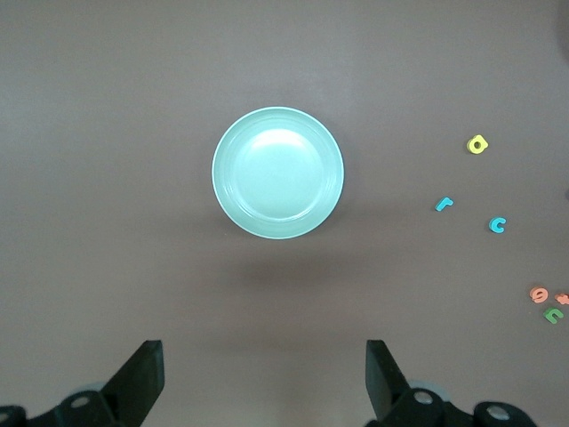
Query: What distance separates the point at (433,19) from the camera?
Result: I'd say 496 mm.
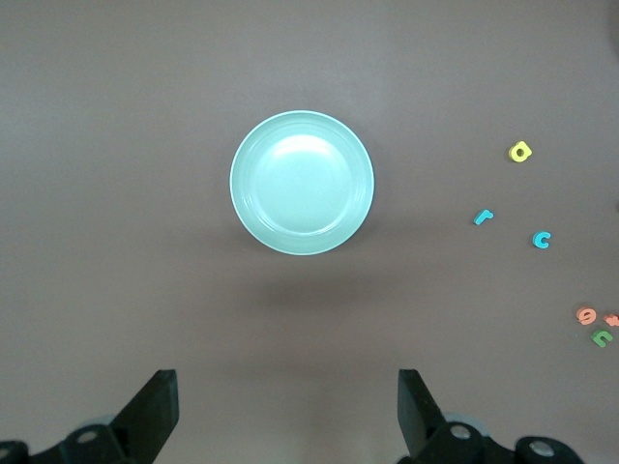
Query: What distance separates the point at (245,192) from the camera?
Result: I'd say 528 mm.
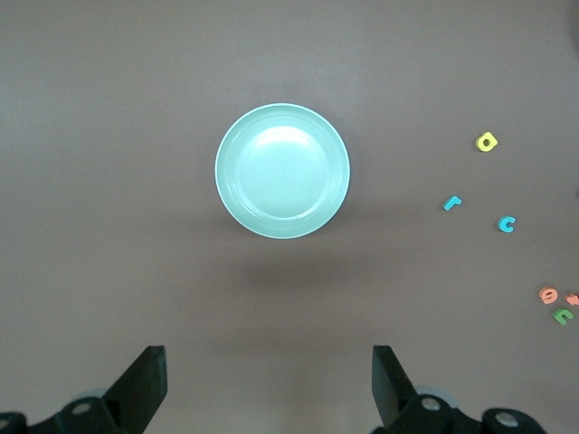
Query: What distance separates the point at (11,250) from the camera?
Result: I'd say 570 mm.
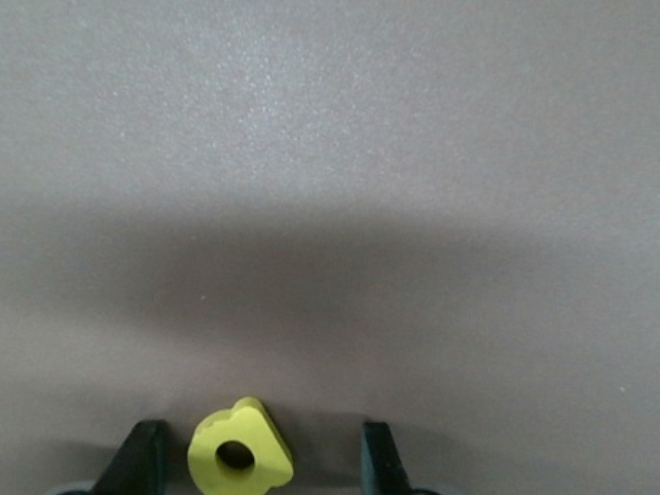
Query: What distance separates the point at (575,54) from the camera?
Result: I'd say 153 mm.
